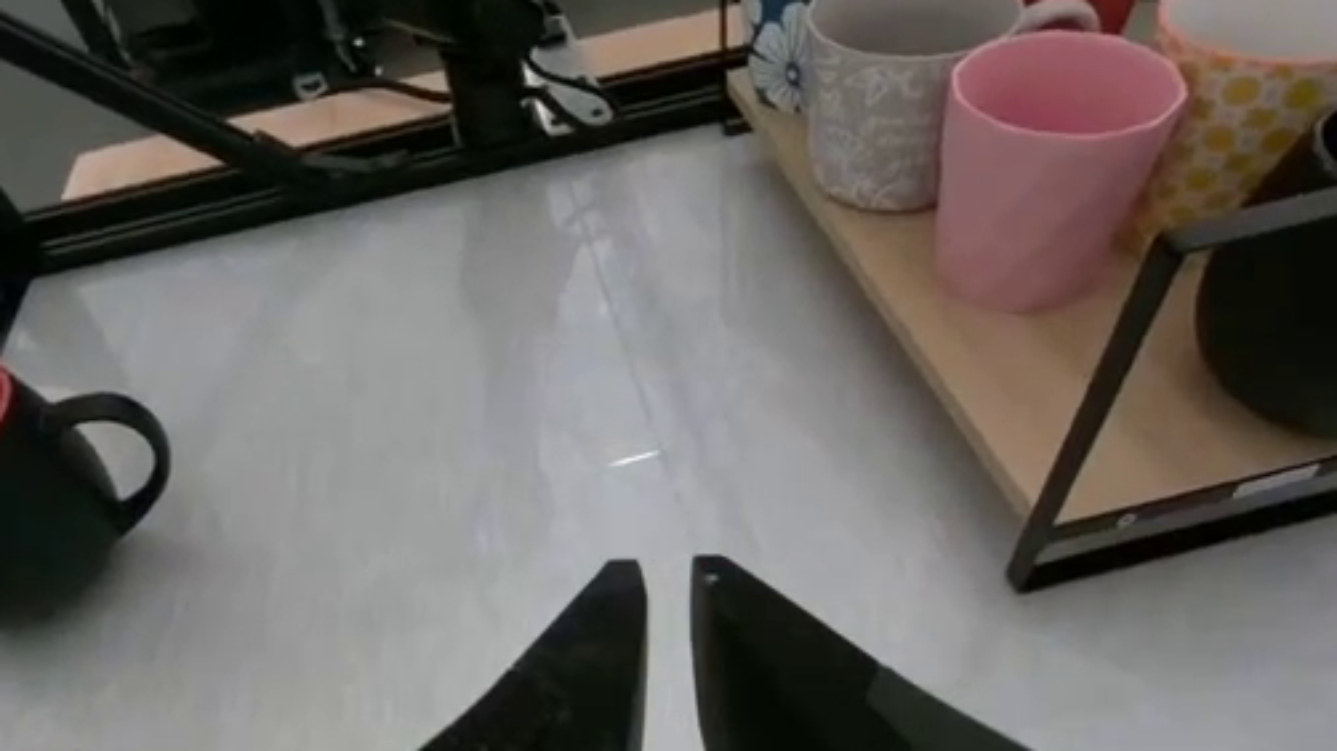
Report the point-to-point distance between the wooden rack board located at (1008,363) and the yellow-spotted mug located at (1279,38).
a: 15.8 cm
b: 27.4 cm
Answer: a
Give me the range from the camera to the yellow-spotted mug located at (1279,38).
a: 33.7 cm
b: 54.7 cm
Answer: a
How far is the wooden rack board located at (1008,363) from where the picture was taken?
a: 38.1 cm
b: 21.9 cm
Answer: a
How long is the pink mug located at (1066,97) physically?
a: 11.9 cm
b: 6.0 cm
Answer: a
